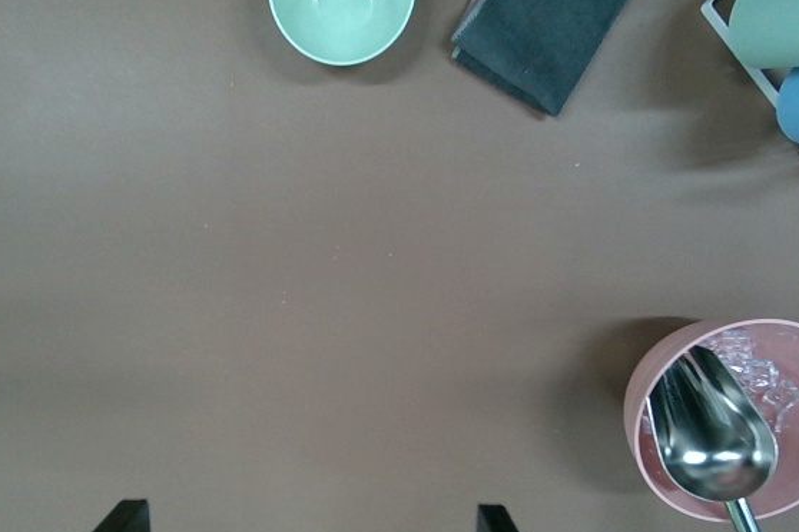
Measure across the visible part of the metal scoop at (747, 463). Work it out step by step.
True size ≈ 8.0 cm
Edges: (702, 498), (776, 443)
Size in the image = √((776 − 702)² + (498 − 443)²) = 92 px
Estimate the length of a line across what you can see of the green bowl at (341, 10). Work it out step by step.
True size ≈ 11.1 cm
Edges: (274, 18), (408, 18)
Size in the image = 408 − 274 = 134 px
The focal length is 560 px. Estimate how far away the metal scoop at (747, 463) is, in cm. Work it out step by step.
Depth = focal length × true size / size in the image = 560 × 8.0 / 92 = 48.7 cm
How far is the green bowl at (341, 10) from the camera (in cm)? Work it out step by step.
Depth = focal length × true size / size in the image = 560 × 11.1 / 134 = 46.4 cm
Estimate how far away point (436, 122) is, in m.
0.52
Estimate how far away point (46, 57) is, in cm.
51.3
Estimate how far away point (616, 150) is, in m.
0.52
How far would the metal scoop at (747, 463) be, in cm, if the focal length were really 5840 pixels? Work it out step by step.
Depth = focal length × true size / size in the image = 5840 × 8.0 / 92 = 507.8 cm
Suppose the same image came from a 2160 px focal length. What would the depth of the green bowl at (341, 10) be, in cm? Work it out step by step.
Depth = focal length × true size / size in the image = 2160 × 11.1 / 134 = 178.9 cm
